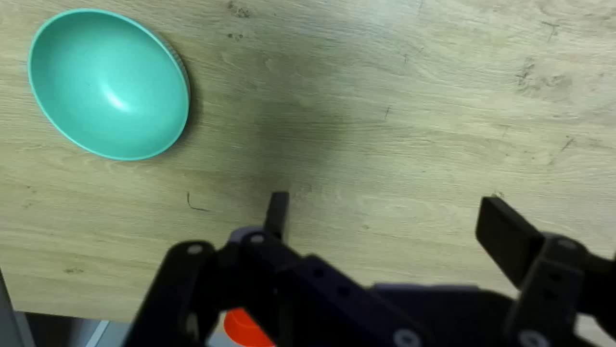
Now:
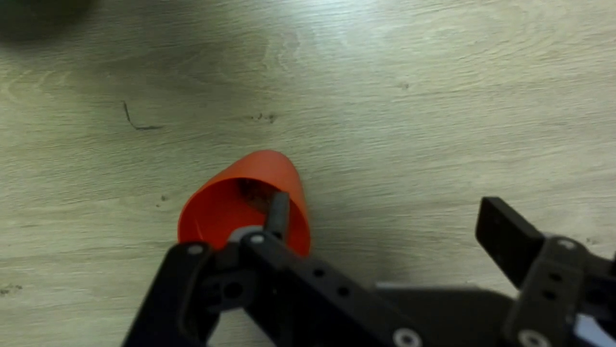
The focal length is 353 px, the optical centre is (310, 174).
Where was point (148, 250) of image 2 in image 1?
hidden
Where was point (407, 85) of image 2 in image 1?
[368, 225]
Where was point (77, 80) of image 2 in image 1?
[160, 173]
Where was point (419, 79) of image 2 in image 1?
[376, 224]
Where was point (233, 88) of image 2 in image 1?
[262, 202]
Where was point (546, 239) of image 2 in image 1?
on the gripper
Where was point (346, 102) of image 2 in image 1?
[329, 225]
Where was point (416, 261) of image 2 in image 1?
hidden
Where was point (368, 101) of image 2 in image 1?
[343, 228]
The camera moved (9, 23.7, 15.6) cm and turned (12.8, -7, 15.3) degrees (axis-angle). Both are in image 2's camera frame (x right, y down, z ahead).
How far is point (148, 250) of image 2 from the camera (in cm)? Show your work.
Match in image 1: hidden, so can't triangulate
Depth ≈ 37.6 cm
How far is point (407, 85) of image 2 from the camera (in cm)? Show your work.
Match in image 1: (368, 225)
Lens distortion: small
Without the rotation = (368, 225) rotated by (-12.8, 7, -15.3) degrees = (441, 286)
Parallax in y = 286 - 85 = 201 px
Pixels from centre = 286 - 174 = 112 px
Depth = (focal length · move down - pixels from centre · move ahead) / parallax = (353 · 23.7 - 112 · 15.6) / 201 = (8366.1 - 1747.2) / 201 = 6618.9 / 201 = 32.9 cm
